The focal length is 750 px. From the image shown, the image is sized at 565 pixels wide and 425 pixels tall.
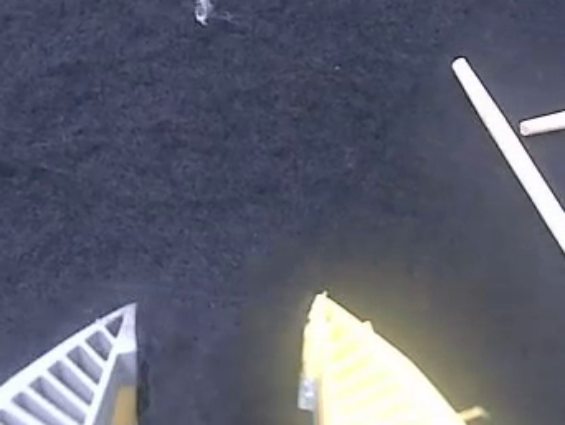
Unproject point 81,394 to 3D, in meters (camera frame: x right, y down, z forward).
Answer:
(-0.028, 0.026, 0.105)

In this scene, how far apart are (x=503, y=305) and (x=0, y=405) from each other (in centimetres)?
14.5

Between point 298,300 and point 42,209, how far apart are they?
0.070 meters

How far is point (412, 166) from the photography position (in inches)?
8.71

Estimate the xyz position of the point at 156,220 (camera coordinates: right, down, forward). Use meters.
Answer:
(-0.033, 0.002, 0.195)

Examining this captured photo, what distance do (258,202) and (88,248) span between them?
0.047 metres

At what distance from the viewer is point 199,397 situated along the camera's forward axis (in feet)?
0.575

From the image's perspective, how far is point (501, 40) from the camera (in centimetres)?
25.3

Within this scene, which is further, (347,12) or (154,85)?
(347,12)

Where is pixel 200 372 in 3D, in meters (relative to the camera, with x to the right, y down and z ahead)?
(-0.019, 0.038, 0.178)

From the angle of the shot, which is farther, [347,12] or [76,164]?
[347,12]

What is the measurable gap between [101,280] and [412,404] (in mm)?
99

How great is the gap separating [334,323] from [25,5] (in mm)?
147

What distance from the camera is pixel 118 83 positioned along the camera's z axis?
0.697ft

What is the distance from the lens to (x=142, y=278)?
0.611 feet

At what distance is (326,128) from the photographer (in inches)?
8.69

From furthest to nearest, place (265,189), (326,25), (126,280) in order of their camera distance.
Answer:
(326,25) → (265,189) → (126,280)

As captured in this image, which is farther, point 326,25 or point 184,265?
point 326,25

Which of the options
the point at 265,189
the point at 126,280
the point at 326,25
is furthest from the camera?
the point at 326,25

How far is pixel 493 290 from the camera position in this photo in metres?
0.207

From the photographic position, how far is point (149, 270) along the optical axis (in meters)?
0.188

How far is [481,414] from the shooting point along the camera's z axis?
19.0 cm
